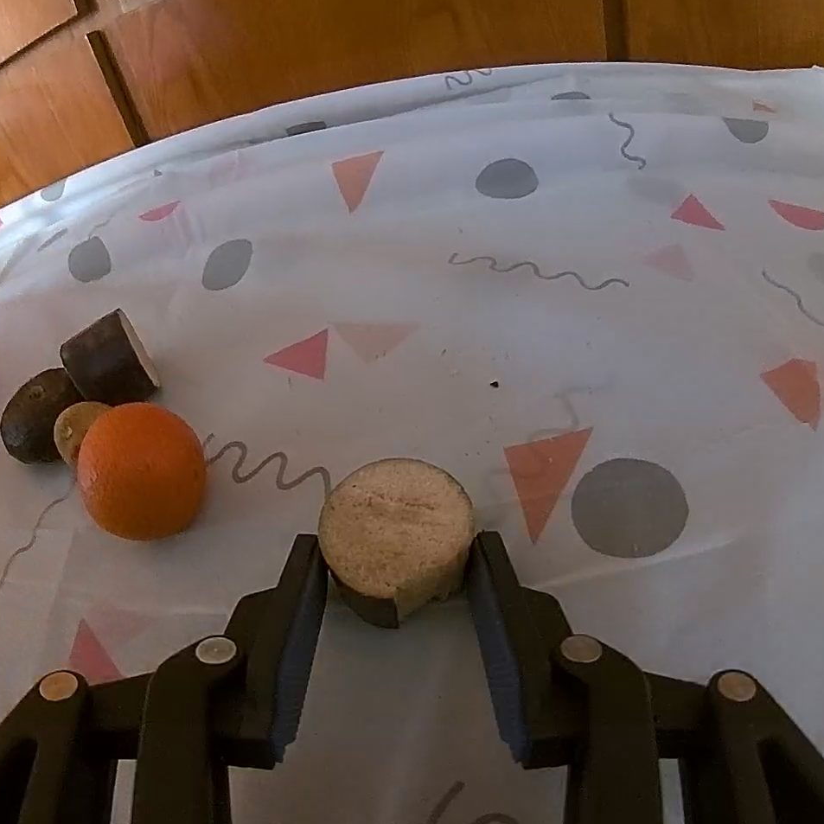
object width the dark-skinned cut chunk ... 33 mm.
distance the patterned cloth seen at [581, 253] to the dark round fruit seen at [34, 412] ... 216 mm.
